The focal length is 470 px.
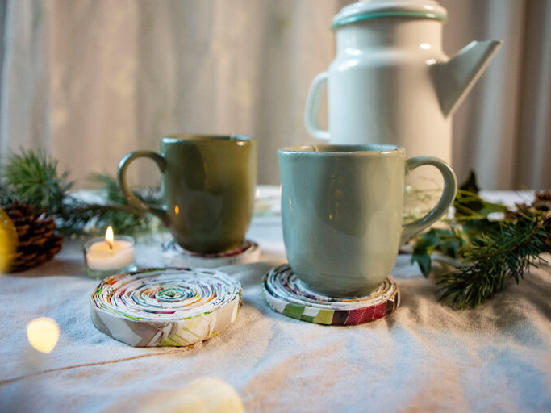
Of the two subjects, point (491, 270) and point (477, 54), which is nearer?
point (491, 270)

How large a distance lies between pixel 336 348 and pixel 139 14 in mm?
1249

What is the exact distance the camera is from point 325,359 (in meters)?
0.38

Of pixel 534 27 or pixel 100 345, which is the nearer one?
pixel 100 345

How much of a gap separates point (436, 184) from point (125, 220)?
0.47m

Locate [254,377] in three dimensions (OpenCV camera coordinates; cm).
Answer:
(-2, 13, 35)

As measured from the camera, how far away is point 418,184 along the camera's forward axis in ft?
2.15

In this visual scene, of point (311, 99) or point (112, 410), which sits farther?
point (311, 99)

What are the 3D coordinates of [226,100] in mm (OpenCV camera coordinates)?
(-146, -315, 1388)

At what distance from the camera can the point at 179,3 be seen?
134 cm

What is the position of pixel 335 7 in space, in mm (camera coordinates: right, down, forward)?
(165, -550, 1285)

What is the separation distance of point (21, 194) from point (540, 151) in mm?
1286

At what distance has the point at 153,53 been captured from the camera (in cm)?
138

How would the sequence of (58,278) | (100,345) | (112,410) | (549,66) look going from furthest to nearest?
(549,66)
(58,278)
(100,345)
(112,410)

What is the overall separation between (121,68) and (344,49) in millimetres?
894

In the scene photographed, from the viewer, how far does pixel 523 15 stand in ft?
4.05

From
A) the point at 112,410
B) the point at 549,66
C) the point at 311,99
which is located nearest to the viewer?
the point at 112,410

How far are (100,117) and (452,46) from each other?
1.03 meters

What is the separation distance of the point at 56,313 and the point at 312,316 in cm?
25

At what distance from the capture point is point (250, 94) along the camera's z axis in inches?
55.1

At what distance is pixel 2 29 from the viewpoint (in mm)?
1359

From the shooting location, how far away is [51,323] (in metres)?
0.44

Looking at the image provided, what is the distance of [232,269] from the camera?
0.57m
